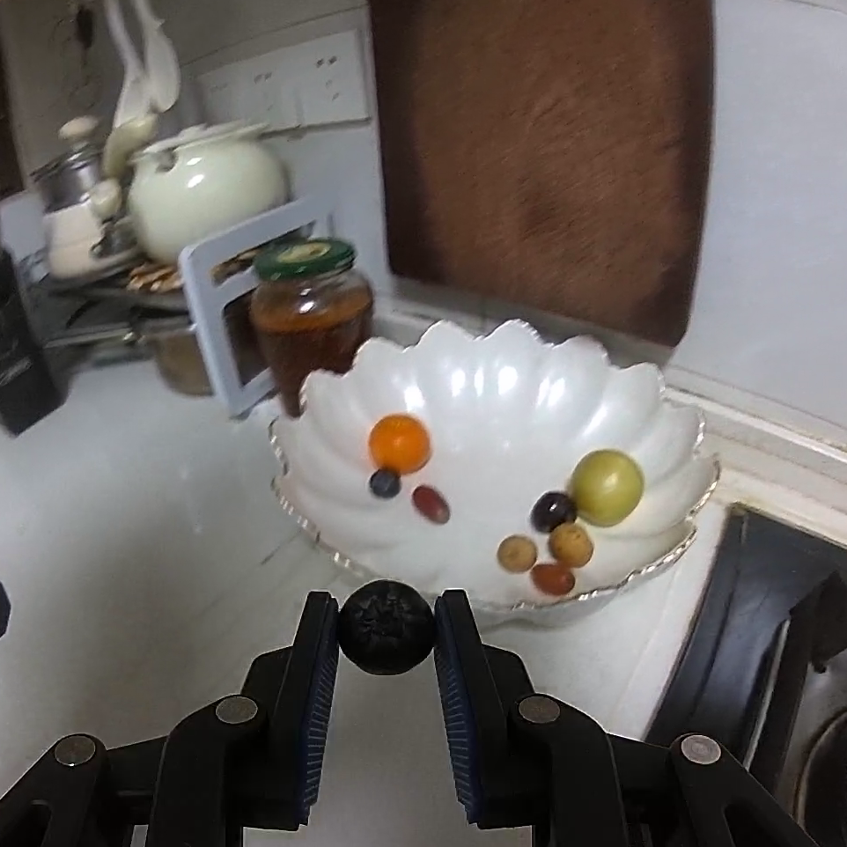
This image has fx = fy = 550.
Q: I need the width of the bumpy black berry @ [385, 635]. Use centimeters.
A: About 2.2 centimeters across.
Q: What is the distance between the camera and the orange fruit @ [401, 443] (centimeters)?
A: I'd estimate 37.8 centimeters.
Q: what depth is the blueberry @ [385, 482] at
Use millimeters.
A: 371 millimeters or so.
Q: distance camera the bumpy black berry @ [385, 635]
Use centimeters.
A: Somewhere near 11.5 centimeters.
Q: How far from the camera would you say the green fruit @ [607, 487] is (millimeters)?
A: About 310 millimeters.
